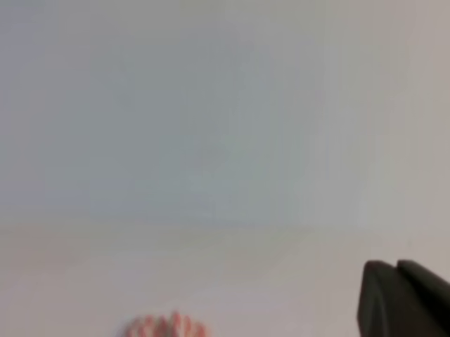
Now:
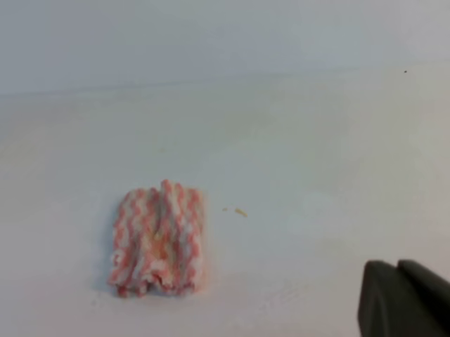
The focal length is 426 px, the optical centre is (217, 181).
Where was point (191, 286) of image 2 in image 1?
out of view
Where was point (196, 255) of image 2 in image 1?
out of view
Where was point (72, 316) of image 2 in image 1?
out of view
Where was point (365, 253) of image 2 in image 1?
out of view
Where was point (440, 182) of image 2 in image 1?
out of view
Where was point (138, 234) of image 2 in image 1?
out of view
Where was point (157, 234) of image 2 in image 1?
out of view
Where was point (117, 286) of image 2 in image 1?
out of view
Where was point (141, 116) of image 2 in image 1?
[159, 241]
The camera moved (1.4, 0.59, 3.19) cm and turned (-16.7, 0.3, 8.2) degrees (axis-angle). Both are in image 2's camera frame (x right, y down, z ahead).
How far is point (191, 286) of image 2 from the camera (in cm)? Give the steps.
In image 1: out of view, so can't triangulate
Depth by eye ≈ 29.6 cm
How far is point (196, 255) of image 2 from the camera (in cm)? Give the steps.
In image 1: out of view, so can't triangulate
Depth by eye ≈ 30.0 cm
